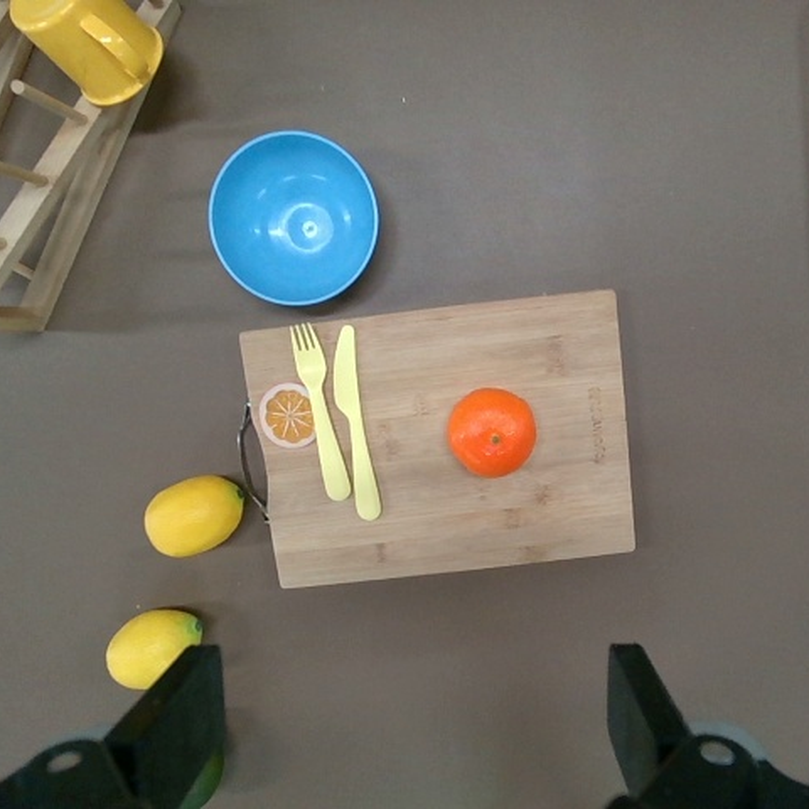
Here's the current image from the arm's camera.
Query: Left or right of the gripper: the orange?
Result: right
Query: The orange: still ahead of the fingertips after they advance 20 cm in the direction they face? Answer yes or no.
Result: yes
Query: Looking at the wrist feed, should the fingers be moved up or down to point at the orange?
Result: up
